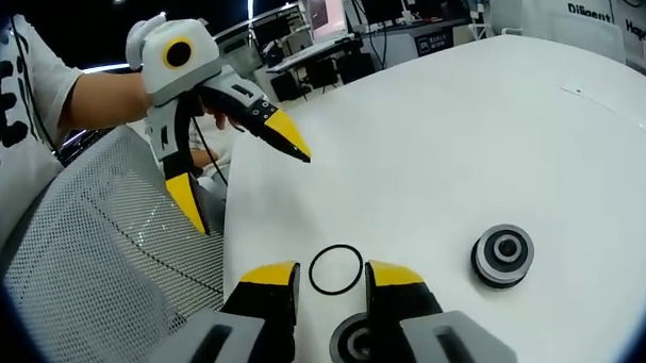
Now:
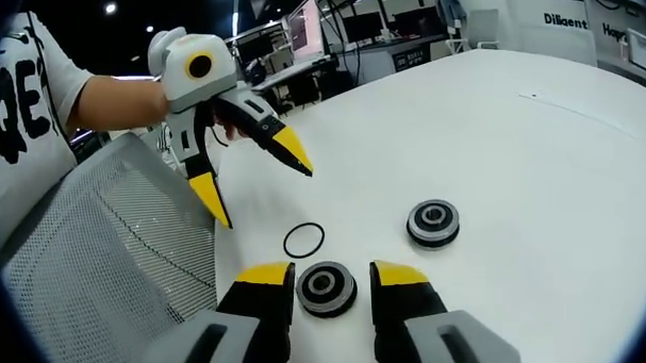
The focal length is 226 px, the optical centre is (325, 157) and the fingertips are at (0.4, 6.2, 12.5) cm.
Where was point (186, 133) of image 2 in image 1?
[166, 129]
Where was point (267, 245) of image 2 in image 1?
[280, 246]
